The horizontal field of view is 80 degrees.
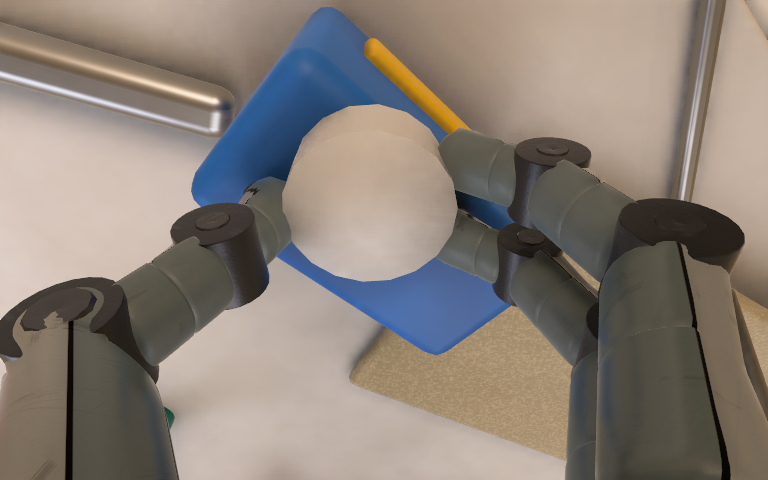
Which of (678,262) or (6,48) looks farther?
(6,48)

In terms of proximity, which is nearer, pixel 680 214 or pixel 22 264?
pixel 680 214

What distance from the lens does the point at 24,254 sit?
247 millimetres

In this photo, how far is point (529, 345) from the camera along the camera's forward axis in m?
0.270

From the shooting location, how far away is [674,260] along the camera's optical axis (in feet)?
0.213

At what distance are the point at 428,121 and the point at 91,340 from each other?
11.9 cm

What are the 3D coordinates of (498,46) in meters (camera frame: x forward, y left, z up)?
(0.191, -0.047, 0.080)

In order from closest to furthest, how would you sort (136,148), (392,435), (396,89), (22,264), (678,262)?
(678,262)
(396,89)
(136,148)
(22,264)
(392,435)

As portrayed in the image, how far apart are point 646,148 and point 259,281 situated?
0.195 meters

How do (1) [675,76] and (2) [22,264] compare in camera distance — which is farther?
(2) [22,264]

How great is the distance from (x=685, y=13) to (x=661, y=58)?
0.018 metres

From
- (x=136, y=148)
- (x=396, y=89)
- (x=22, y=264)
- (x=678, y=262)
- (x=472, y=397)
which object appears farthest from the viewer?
(x=472, y=397)

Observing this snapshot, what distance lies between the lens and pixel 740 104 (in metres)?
0.206

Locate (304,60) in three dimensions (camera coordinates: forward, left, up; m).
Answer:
(0.115, 0.020, 0.045)

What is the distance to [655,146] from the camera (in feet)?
0.713

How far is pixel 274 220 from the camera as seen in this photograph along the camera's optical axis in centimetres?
11.2

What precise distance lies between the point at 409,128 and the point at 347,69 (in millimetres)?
29

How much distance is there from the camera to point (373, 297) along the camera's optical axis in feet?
0.510

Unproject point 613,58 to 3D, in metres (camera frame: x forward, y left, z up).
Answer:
(0.194, -0.097, 0.076)

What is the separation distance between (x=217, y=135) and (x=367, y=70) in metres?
0.084

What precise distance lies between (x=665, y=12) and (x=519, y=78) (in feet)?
0.197

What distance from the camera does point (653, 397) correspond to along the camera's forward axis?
49 millimetres

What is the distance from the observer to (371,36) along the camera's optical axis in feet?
0.618
